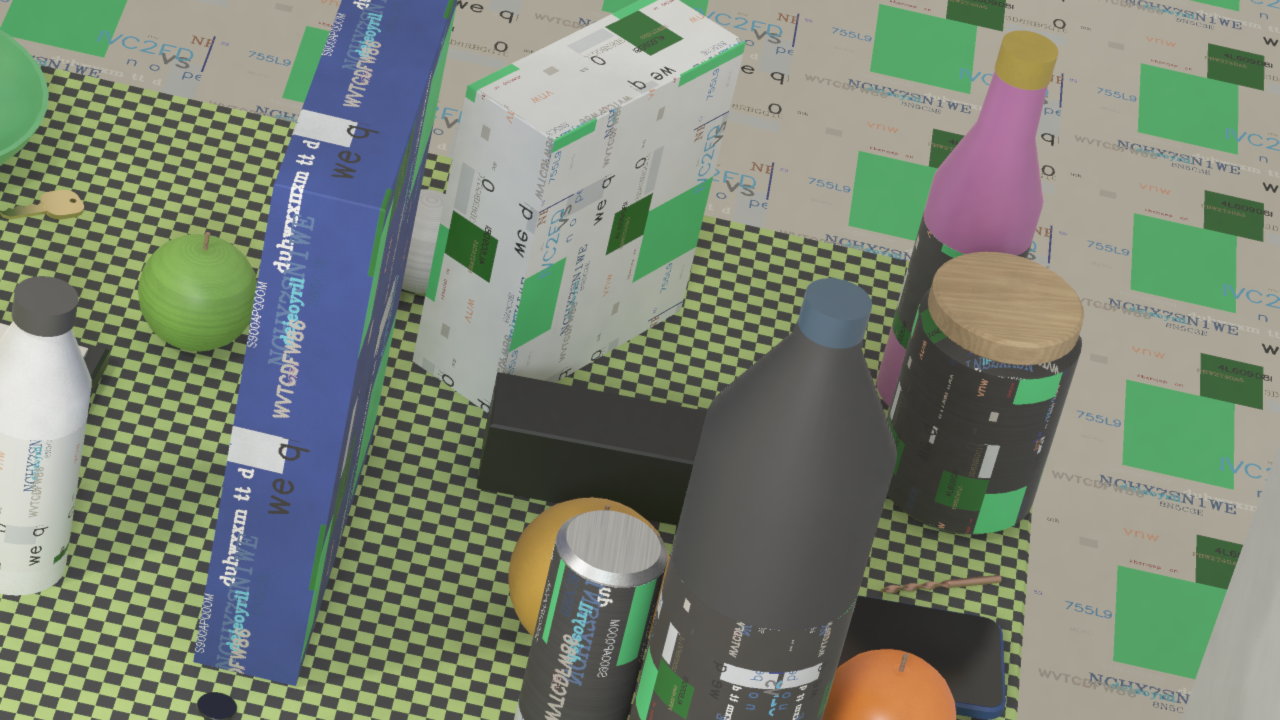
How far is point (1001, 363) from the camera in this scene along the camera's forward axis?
2.222 meters

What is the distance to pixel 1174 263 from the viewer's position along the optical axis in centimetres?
368.4

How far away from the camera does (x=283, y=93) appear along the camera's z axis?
11.919 feet

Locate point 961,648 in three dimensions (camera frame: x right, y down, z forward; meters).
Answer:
(0.164, 0.147, 2.205)

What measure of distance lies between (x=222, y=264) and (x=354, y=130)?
309 millimetres

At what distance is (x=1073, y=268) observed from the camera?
3649mm

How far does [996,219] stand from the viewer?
2.280 m

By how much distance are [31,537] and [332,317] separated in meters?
0.226

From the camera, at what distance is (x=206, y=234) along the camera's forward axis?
7.417ft

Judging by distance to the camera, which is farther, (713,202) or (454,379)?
(713,202)

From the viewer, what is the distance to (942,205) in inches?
90.17

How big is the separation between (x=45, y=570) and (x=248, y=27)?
1.635m

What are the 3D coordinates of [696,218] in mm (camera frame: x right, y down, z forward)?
(31, -77, 2357)

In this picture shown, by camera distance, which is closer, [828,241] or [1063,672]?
[1063,672]

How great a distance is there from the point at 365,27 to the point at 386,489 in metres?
0.294

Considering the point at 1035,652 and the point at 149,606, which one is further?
the point at 1035,652

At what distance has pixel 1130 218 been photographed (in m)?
3.725
